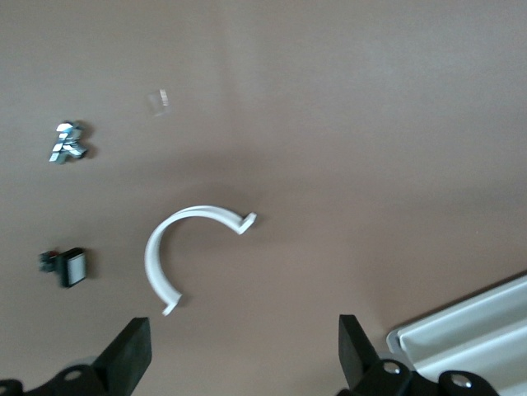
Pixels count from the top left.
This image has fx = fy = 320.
**Question:** I'd like the distance from the camera to the white curved clip. [cm] Digits only.
**Answer:** 42.3

**Question:** How do I reposition the tool tip sideways and up or down so it's aimed at the white curved clip (cm)? Digits only. Use signs: + is right and down.
**Answer:** -4.1, -1.8

